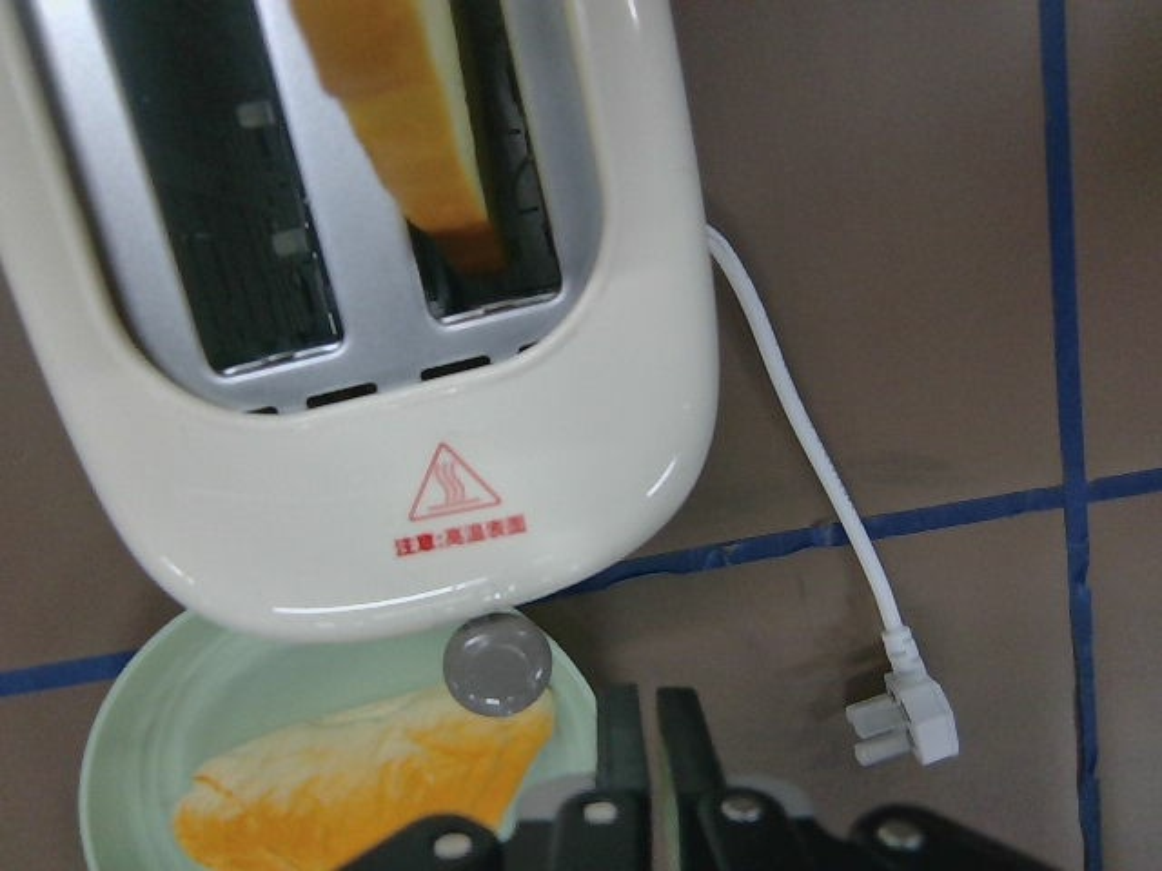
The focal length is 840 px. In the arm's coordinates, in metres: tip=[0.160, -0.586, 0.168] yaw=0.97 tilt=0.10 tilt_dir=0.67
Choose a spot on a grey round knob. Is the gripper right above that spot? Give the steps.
Grey round knob: pixel (496, 663)
Going straight down, the gripper lands at: (576, 534)
Error right in the image ≈ -0.028 m
Error up in the image ≈ 0.004 m
Image right, in the arm's axes = (cos(yaw), sin(yaw)) = (cos(0.97), sin(0.97)) = (0.565, 0.825)
Image up, in the arm's axes = (-sin(yaw), cos(yaw)) = (-0.825, 0.565)
Move = error right * image right + error up * image up = -0.028 * (0.565, 0.825) + 0.004 * (-0.825, 0.565) = (-0.019, -0.021) m
Target = tip + move = (0.160, -0.586) + (-0.019, -0.021) = (0.141, -0.607) m
Distance to move = sqrt((-0.019)^2 + (-0.021)^2) = 0.028 m
Lined up (within 0.02 m)? 0.028 >= 0.02, so no
